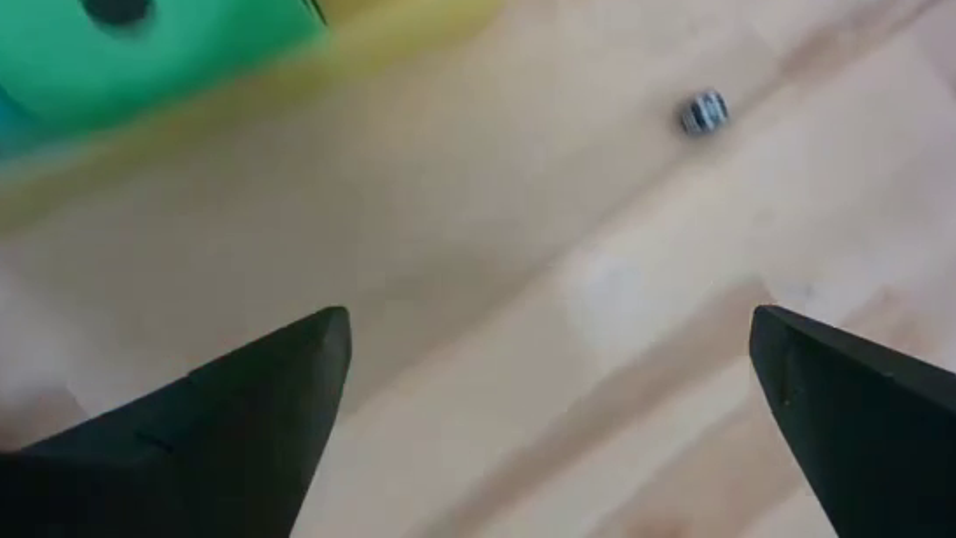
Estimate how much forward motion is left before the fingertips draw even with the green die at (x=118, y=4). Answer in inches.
2.0
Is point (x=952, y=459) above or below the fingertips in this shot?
below
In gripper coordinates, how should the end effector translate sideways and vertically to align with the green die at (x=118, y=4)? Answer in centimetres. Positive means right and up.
[-10.5, 6.0]
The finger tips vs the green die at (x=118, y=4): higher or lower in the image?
lower
